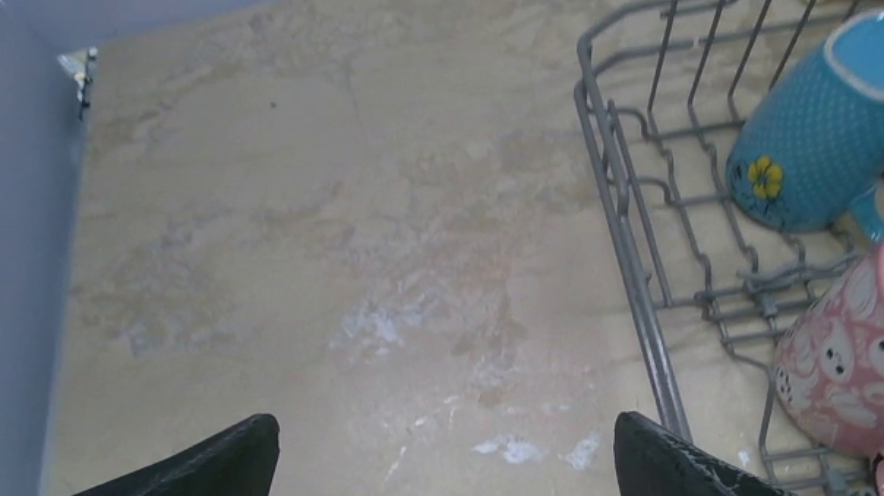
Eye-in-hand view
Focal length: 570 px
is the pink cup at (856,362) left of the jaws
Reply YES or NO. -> NO.
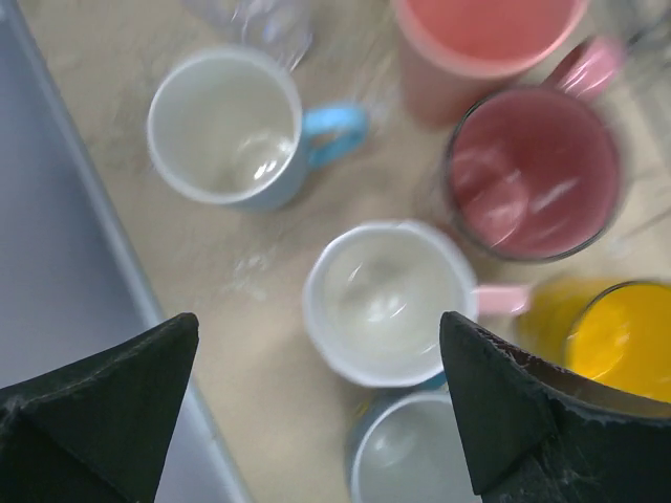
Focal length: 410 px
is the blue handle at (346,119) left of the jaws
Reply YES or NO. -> NO.
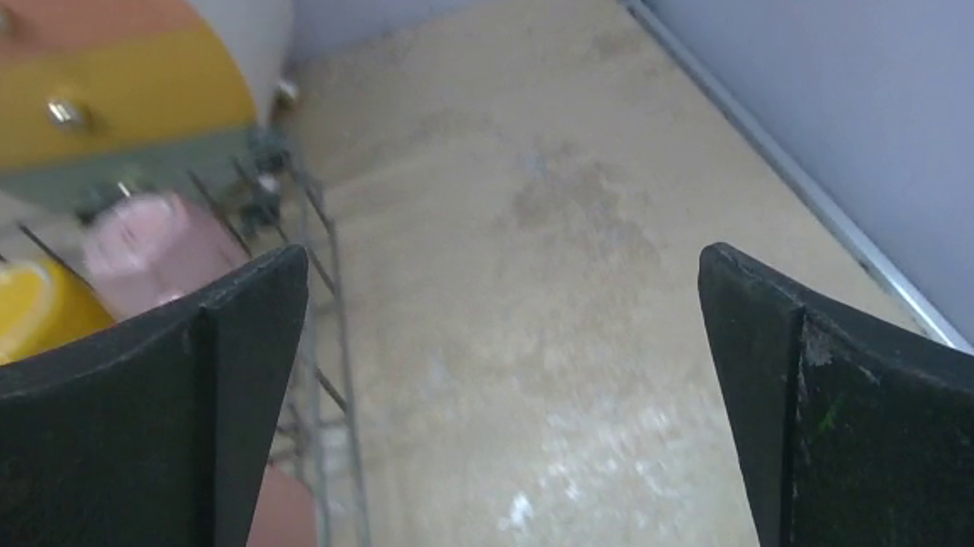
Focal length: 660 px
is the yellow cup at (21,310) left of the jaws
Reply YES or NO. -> YES.
